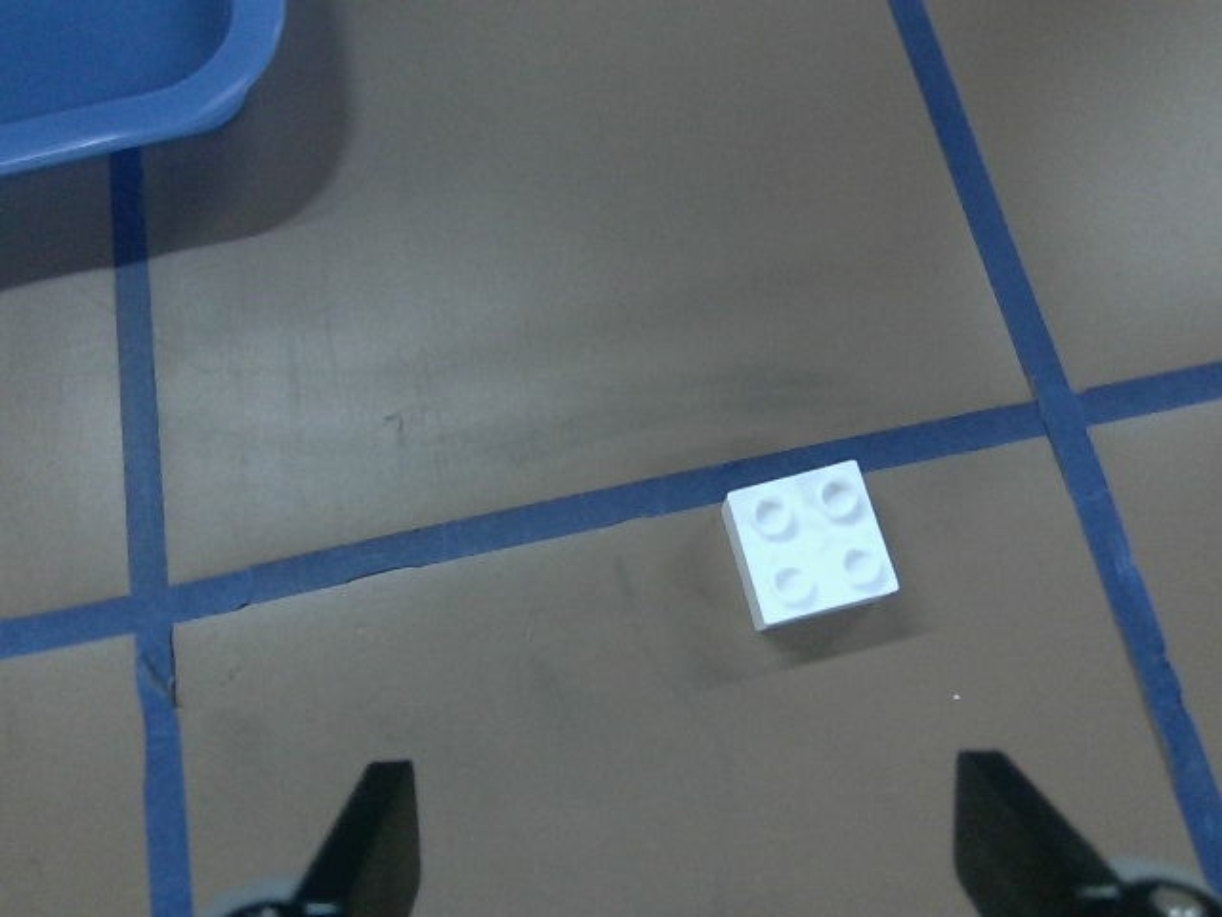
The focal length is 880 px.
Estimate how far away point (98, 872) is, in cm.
21.0
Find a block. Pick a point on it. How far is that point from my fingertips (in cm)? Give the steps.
Where the fingertips would meet: at (682, 784), depth ≈ 16.0 cm
Block: at (808, 545), depth ≈ 20.5 cm
Ahead = object depth - fingertip depth = 20.5 - 16.0 = 4.5 cm
Right of the fingertips ≈ 3.2 cm
Down from the fingertips ≈ -3.8 cm
Total distance = sqrt(ahead^2 + right^2 + down^2) = sqrt(4.5^2 + 3.2^2 + (-3.8)^2) = 6.7 cm
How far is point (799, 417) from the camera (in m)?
0.23
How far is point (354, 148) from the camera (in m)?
0.26
